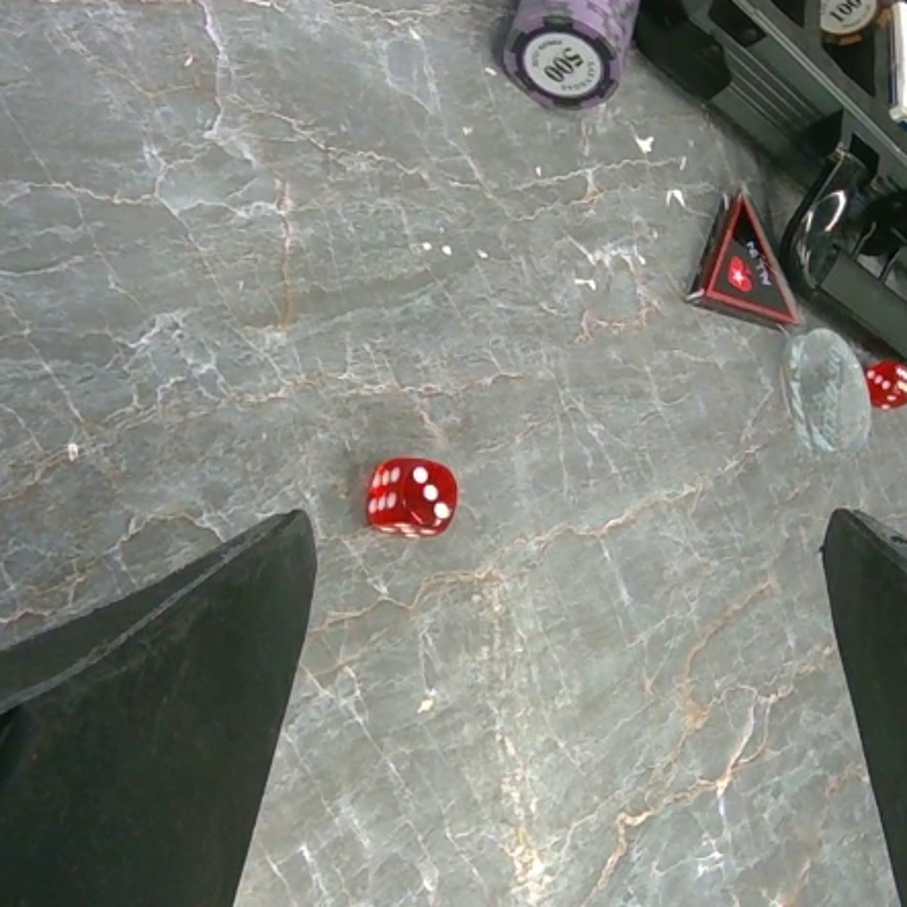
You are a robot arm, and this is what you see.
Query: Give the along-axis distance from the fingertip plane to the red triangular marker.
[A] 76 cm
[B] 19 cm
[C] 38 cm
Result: [B]
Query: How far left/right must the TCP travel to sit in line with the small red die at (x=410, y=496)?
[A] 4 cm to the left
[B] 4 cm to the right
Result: [A]
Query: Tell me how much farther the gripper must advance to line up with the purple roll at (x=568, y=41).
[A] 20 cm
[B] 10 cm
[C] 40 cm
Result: [A]
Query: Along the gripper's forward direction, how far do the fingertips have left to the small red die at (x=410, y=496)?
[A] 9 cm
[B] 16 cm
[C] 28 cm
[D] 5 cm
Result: [D]
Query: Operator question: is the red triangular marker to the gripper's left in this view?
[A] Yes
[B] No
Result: [B]
